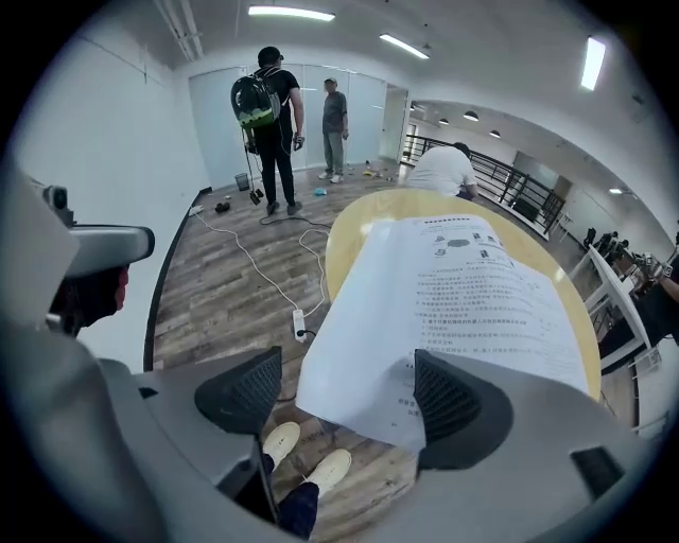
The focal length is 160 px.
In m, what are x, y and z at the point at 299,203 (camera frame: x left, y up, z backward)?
(0.522, 0.859, -1.853)

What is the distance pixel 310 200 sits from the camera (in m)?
1.999

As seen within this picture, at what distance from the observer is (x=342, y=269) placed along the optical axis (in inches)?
7.40

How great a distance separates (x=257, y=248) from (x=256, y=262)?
184mm

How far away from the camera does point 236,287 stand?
1.036 m

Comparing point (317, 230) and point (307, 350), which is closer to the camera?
point (307, 350)

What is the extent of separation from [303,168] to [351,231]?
4.032 metres

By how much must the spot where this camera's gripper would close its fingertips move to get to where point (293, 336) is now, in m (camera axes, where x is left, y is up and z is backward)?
(0.264, -0.303, -0.733)

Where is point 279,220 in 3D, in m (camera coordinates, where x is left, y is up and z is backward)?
(0.686, 0.579, -1.650)

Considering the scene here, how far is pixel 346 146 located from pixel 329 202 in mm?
2703

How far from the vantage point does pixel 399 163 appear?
14.246 feet

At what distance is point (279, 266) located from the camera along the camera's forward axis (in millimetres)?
1182

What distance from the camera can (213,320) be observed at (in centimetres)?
85.5

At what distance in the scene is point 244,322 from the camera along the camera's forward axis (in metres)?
0.870

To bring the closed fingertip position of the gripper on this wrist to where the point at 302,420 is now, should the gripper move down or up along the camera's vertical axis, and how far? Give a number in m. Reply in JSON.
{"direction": "down", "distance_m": 0.628}

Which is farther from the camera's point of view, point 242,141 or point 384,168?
point 384,168

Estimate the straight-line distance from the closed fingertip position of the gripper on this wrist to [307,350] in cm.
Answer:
79.7

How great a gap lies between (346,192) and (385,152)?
361.6 centimetres

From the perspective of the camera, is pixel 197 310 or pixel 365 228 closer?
pixel 365 228

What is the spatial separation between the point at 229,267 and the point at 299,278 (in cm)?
63.0

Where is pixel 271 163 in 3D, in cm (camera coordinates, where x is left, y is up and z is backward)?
(70.6, 108.4, -134.3)

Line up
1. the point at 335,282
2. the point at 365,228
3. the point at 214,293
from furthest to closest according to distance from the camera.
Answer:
the point at 214,293 > the point at 365,228 > the point at 335,282

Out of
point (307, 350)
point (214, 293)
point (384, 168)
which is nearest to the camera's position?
point (307, 350)

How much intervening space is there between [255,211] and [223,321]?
4.848 feet

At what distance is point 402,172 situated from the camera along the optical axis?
350.1 cm

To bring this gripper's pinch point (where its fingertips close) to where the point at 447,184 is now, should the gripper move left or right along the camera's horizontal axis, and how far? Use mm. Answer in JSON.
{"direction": "right", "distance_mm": 825}

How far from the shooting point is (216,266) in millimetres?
1164
